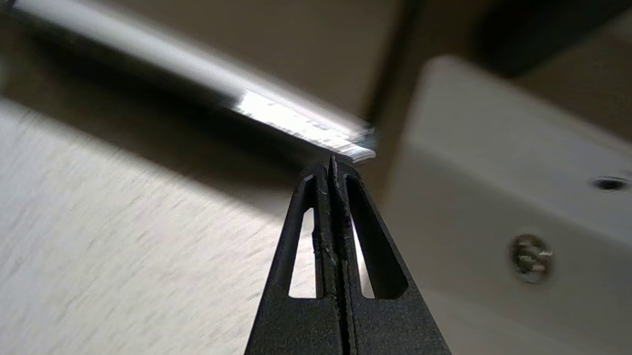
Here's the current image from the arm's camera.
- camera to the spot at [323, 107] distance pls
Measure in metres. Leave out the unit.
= 0.230
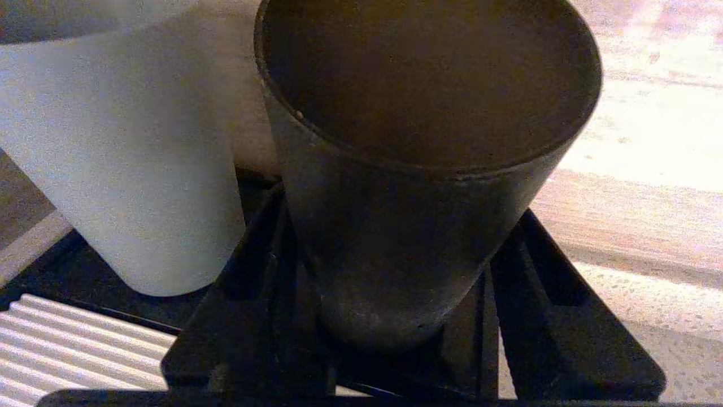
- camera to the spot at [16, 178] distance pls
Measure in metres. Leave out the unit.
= 0.210
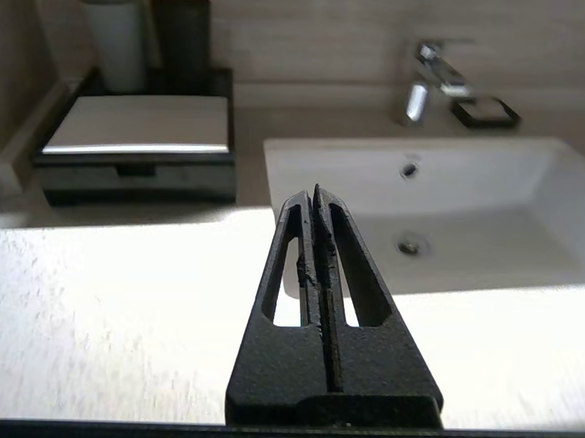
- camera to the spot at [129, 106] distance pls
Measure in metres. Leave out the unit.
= 0.509
